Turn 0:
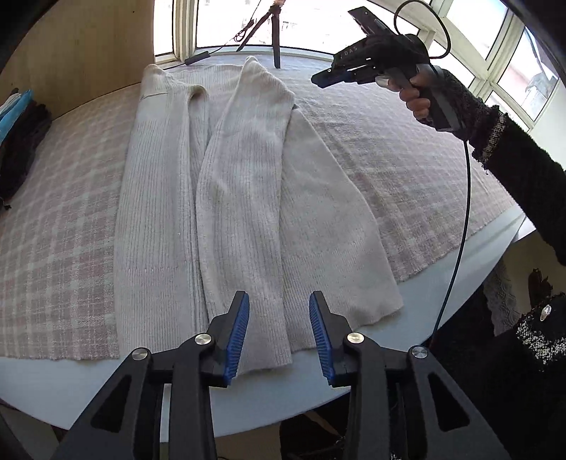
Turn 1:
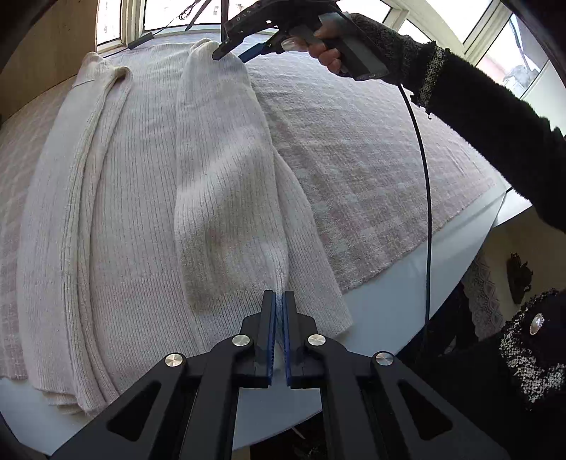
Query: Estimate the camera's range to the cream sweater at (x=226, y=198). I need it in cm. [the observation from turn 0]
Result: 20.9
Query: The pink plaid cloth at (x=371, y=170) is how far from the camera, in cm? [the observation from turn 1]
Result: 22.4
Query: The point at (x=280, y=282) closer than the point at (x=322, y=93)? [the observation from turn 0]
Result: Yes.
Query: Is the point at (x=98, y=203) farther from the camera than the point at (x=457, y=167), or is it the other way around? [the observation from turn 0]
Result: point at (x=457, y=167)
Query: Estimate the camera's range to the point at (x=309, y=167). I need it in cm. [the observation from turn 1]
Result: 19.4
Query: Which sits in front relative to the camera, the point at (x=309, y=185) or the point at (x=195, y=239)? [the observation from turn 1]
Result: point at (x=195, y=239)
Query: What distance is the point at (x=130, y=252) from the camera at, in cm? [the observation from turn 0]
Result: 16.7
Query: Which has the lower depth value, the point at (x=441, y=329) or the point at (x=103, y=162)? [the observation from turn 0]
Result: point at (x=441, y=329)
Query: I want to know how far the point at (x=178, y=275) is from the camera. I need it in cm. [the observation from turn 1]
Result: 12.4
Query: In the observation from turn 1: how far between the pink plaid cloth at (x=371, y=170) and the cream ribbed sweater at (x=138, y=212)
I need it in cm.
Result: 23.4
